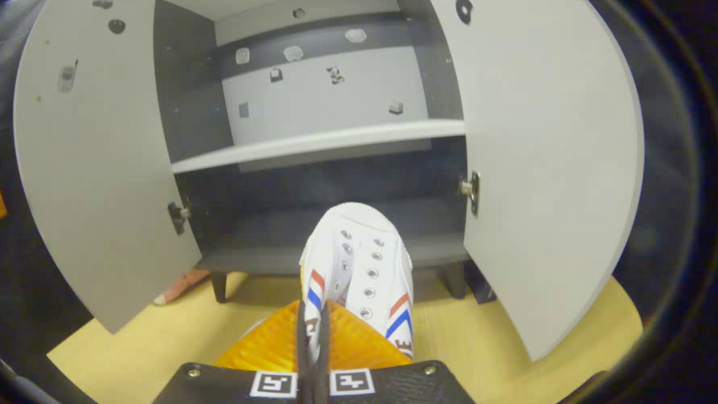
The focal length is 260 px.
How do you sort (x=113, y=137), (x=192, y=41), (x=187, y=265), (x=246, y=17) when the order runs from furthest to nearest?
(x=246, y=17)
(x=192, y=41)
(x=187, y=265)
(x=113, y=137)

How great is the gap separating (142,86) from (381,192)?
0.564m

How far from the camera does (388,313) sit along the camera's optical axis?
151mm

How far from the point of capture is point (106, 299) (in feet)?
0.539

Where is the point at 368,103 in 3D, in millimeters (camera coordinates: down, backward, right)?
(-266, -575, 30)

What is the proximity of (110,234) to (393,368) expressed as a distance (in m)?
0.328

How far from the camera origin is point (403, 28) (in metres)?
0.494

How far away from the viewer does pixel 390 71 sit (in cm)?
54.2

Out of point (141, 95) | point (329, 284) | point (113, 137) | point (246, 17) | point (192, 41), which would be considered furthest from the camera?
point (246, 17)

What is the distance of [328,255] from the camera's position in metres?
0.167

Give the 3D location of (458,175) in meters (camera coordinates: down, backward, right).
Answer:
(-0.048, -0.405, 0.167)

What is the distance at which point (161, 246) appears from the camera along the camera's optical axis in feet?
0.932

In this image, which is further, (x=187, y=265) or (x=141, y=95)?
(x=187, y=265)

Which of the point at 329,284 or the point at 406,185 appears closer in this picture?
the point at 329,284

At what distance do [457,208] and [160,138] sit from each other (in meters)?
0.514

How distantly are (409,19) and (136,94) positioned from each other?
1.879 ft

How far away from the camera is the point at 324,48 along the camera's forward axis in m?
0.512

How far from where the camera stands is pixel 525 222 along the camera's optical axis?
206mm

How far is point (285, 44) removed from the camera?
0.501m

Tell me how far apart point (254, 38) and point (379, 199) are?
1.837ft

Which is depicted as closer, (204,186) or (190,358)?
(190,358)

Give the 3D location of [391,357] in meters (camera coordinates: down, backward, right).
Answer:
(0.072, -0.087, 0.017)
